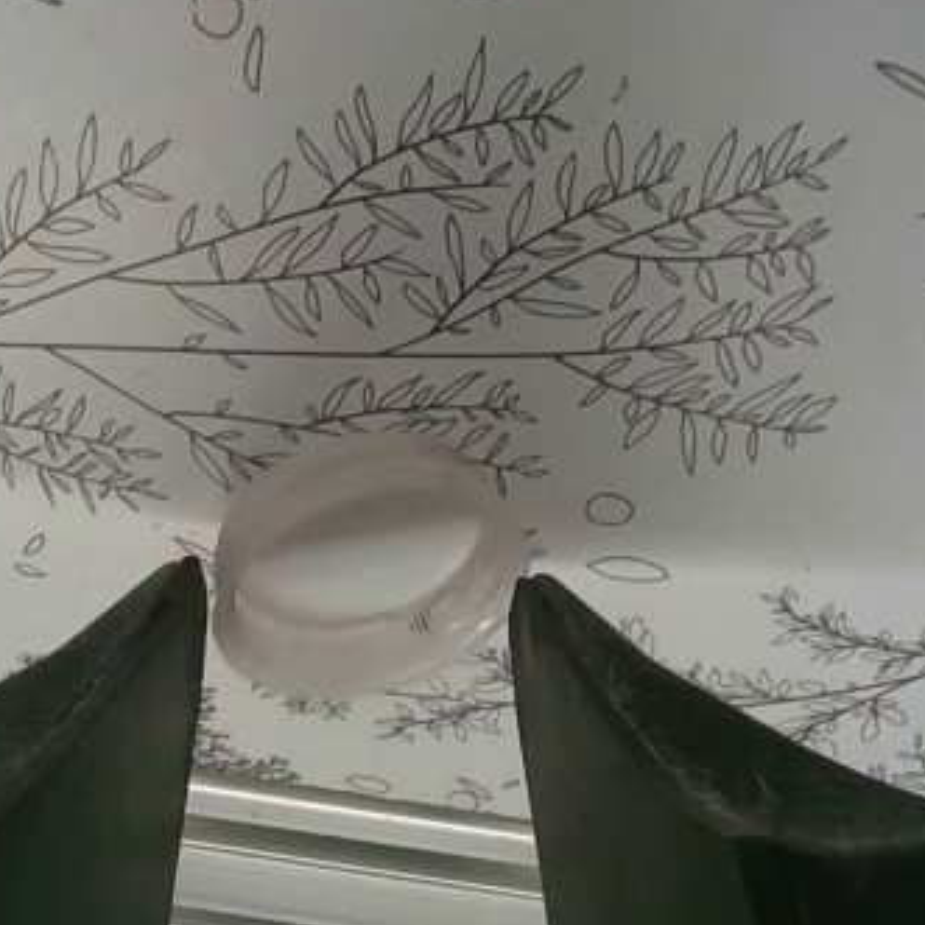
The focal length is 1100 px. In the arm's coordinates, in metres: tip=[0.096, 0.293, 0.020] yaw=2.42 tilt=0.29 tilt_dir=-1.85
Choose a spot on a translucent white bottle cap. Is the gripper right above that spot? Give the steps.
Translucent white bottle cap: pixel (373, 560)
Spot straight below the gripper: (366, 542)
Gap right in the image: about 0.001 m
Gap up in the image: about -0.003 m
Image right, in the arm's axes = (cos(yaw), sin(yaw)) = (cos(2.42), sin(2.42)) = (-0.751, 0.661)
Image up, in the arm's axes = (-sin(yaw), cos(yaw)) = (-0.661, -0.751)
Move = gap right * image right + gap up * image up = 0.001 * (-0.751, 0.661) + (-0.003) * (-0.661, -0.751) = (0.001, 0.003) m
Target = tip + move = (0.096, 0.293) + (0.001, 0.003) = (0.097, 0.296) m
Distance to move = sqrt(0.001^2 + 0.003^2) = 0.003 m
Lined up (within 0.02 m)? 0.003 < 0.02, so yes
